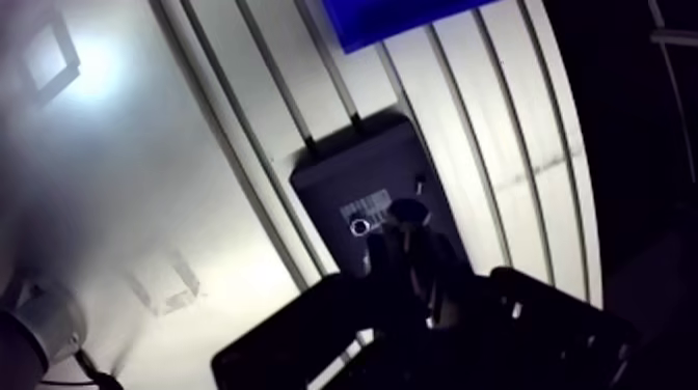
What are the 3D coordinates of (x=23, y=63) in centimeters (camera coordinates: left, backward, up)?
(36.9, -34.7, 16.1)

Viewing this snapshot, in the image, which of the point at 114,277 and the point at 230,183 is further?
the point at 114,277

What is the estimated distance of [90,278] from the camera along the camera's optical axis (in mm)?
447

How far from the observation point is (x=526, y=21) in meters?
0.337

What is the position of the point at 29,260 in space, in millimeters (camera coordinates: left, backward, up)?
(437, -445, -89)

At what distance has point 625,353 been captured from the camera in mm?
88

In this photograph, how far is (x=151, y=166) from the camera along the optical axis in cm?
39.1

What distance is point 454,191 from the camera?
0.398 meters

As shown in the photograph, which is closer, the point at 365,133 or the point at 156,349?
the point at 365,133

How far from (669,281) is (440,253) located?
1334 mm

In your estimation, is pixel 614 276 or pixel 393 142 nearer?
pixel 393 142

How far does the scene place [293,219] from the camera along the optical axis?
0.423m

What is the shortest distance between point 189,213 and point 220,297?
10.9 centimetres

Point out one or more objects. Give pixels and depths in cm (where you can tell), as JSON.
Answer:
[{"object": "small ring", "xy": [359, 225]}, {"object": "blue bin", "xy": [395, 16]}, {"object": "short screw", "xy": [420, 185], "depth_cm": 38.4}, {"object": "black tray", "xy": [325, 185], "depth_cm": 39.3}]

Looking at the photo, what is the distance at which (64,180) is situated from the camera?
0.399 metres

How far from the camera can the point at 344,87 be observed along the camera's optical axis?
0.372 meters

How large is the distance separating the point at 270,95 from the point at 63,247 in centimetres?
34.1

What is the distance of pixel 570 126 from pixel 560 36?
1074mm
